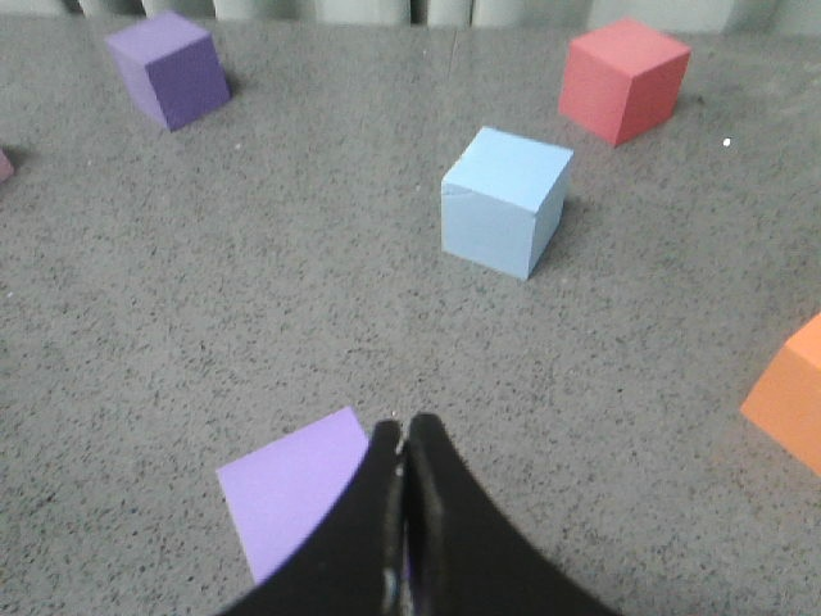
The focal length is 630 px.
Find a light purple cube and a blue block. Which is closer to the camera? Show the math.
Light purple cube: at (167, 60), depth: about 47.6 cm
Blue block: at (506, 186), depth: about 36.5 cm
Depths: 36.5 < 47.6
Closer to the camera: blue block
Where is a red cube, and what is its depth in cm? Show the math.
Position in the image: (625, 67)
Opposite edges: (566, 65), (675, 99)
Apparent span = sqrt((675 - 566)^2 + (99 - 65)^2) = 114 px
True span: about 8.5 cm
Distance = focal length * true span / apparent span = 630 * 8.5 / 114 = 47.0 cm
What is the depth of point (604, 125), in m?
0.474
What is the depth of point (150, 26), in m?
0.501
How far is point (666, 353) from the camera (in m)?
0.358
